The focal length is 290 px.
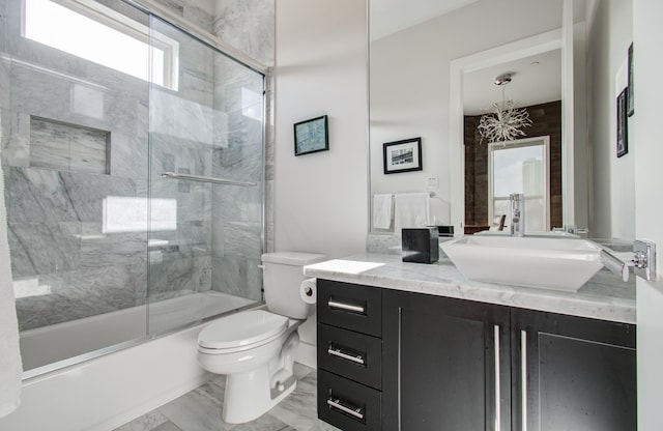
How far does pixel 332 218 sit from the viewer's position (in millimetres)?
1897

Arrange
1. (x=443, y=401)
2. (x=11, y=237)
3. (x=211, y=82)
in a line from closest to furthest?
(x=443, y=401) < (x=11, y=237) < (x=211, y=82)

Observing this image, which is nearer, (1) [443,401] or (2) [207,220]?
(1) [443,401]

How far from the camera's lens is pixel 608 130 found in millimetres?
1093

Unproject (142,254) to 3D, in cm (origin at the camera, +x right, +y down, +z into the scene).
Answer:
(-147, 30, 225)

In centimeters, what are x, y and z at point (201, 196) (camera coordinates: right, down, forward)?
(-100, -15, 223)

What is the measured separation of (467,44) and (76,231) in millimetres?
2658

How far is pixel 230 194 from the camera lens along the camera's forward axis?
2.28m

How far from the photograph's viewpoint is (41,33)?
1812 millimetres

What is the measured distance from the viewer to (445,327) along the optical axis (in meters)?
0.97

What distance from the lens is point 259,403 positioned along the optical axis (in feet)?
4.87

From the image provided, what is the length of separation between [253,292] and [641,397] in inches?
80.6

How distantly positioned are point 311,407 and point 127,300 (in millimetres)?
1582

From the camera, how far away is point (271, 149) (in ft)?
7.32

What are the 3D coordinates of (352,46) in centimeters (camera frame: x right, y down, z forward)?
(13, -105, 180)

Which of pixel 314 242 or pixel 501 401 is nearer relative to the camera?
pixel 501 401

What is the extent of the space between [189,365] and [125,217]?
1.21 metres

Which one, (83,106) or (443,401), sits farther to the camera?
(83,106)

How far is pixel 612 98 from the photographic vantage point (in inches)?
41.8

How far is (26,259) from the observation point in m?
1.78

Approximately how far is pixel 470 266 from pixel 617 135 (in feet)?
2.37

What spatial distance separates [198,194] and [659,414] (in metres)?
2.38

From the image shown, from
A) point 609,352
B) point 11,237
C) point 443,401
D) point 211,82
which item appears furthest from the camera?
point 211,82
